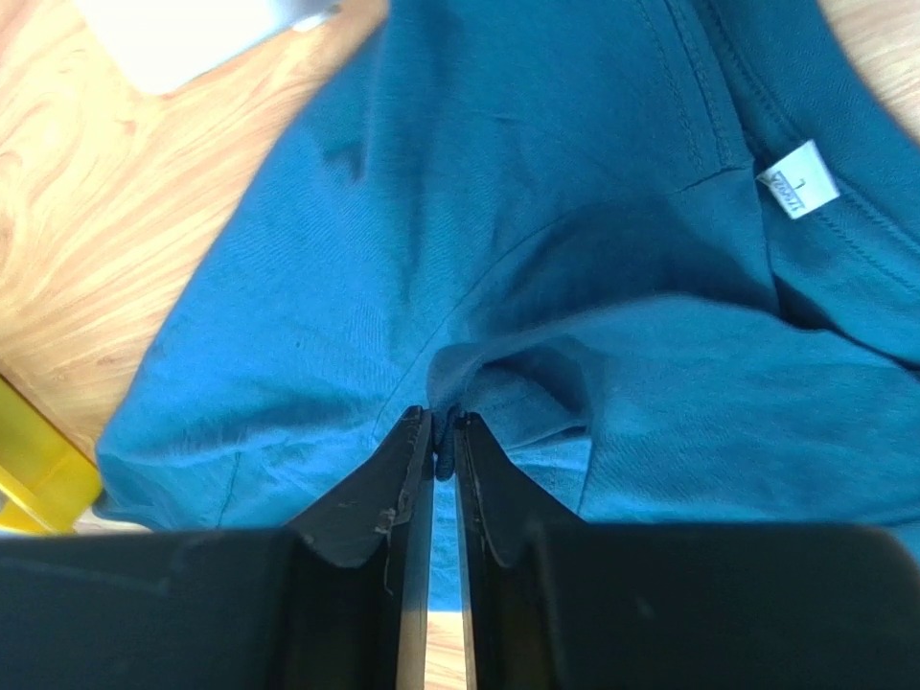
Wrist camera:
Tell me the gap between the fingertips and the size label @ (799, 180). Tell me briefly. 10.0 cm from the fingertips.
